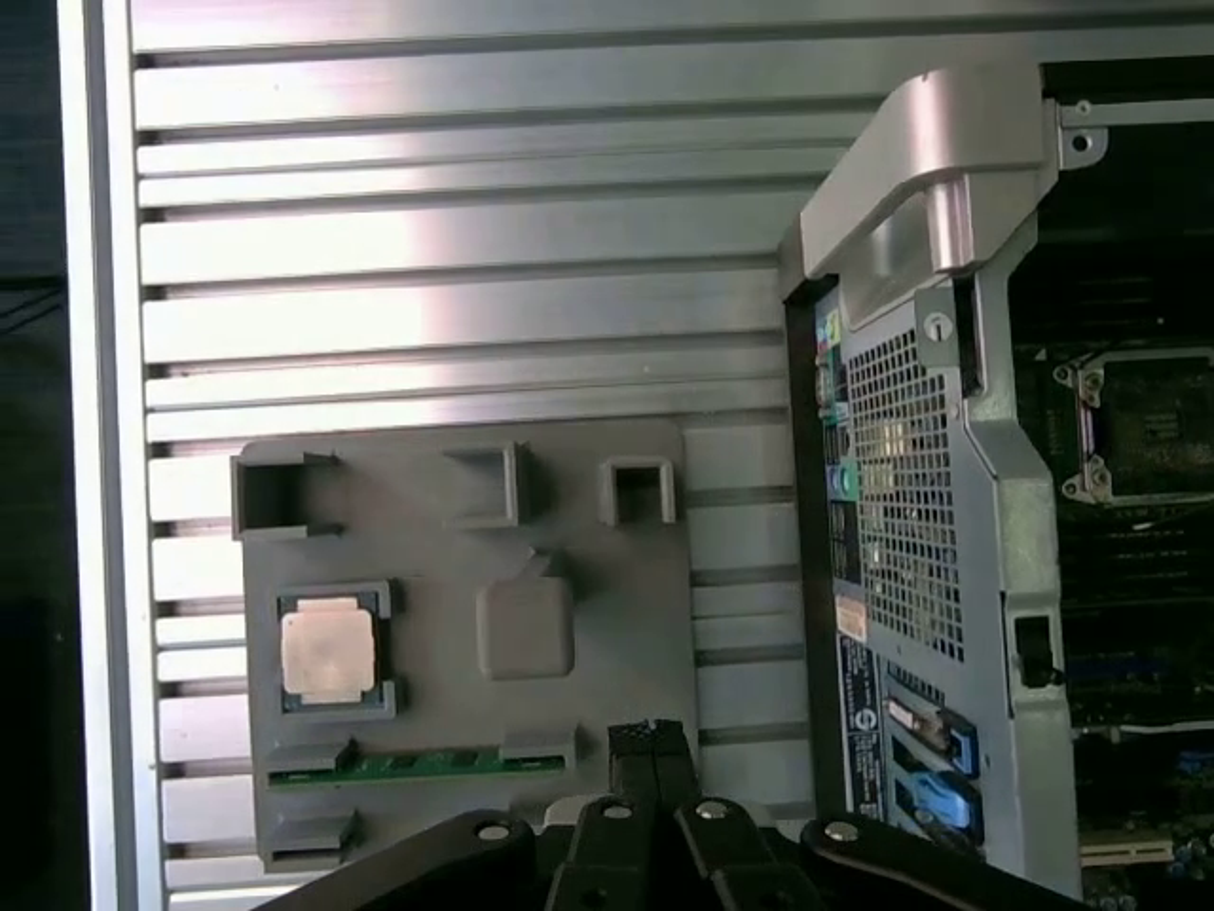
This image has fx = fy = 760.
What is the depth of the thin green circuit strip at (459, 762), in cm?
34.9
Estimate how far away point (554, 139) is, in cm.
38.4
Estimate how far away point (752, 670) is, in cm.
37.7
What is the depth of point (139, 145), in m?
0.383
